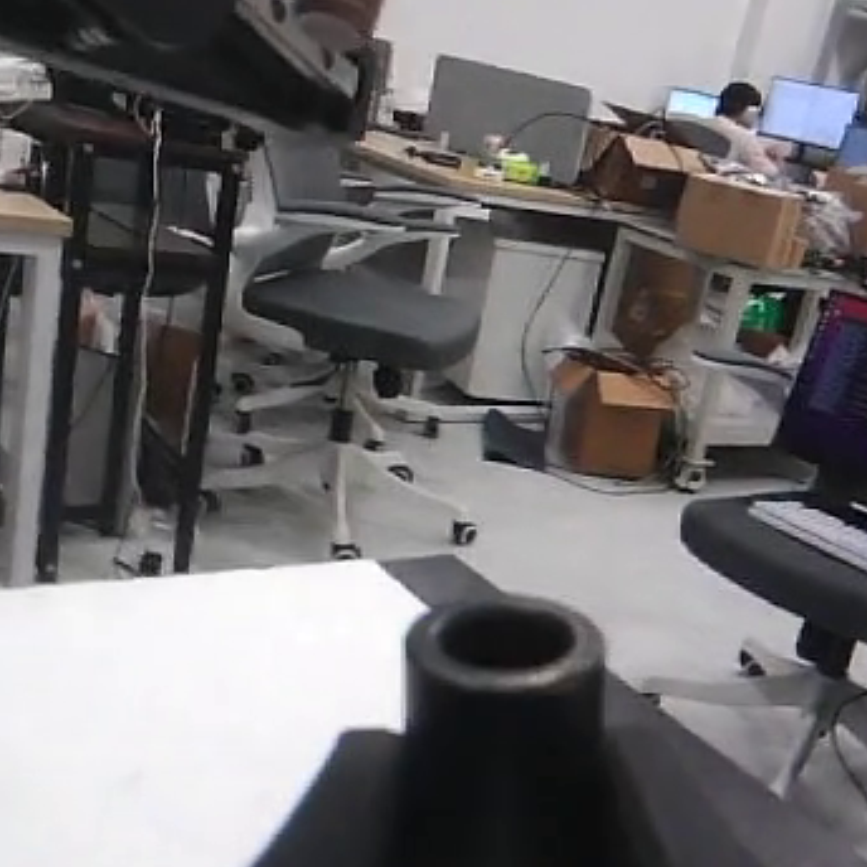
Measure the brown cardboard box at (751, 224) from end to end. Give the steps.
True size ≈ 35.4 cm
Opposite edges: (682, 208), (797, 236)
Size in pixels = √((797 − 682)² + (236 − 208)²) = 118 px
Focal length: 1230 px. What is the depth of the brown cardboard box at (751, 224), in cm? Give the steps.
Depth = focal length × true size ÷ size in pixels = 1230 × 35.4 ÷ 118 = 369.0 cm
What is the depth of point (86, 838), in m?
0.520
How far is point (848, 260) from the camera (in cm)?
370.6
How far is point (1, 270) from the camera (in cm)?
226.0
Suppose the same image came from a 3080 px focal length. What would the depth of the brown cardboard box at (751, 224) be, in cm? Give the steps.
Depth = focal length × true size ÷ size in pixels = 3080 × 35.4 ÷ 118 = 924.0 cm
